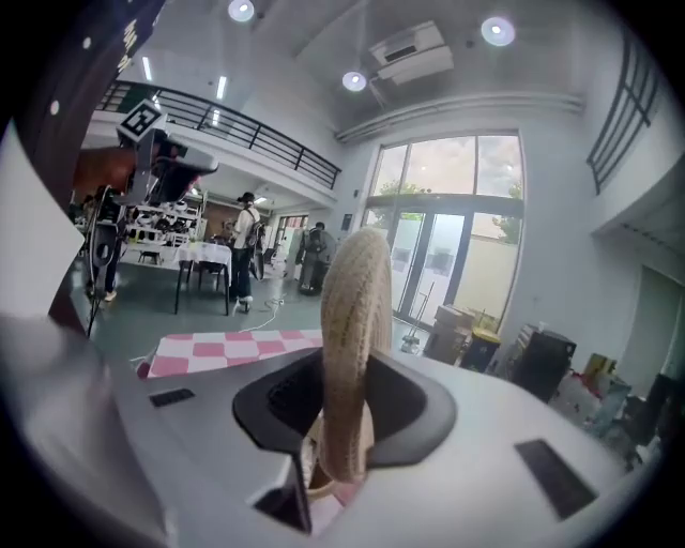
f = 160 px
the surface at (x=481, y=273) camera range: 2.26 meters
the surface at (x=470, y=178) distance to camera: 2.41 meters
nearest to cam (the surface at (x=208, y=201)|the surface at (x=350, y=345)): the surface at (x=350, y=345)
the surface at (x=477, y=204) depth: 2.32 meters
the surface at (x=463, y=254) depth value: 2.49 meters
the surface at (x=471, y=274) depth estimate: 2.38 meters
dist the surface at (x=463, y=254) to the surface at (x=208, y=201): 8.90 meters
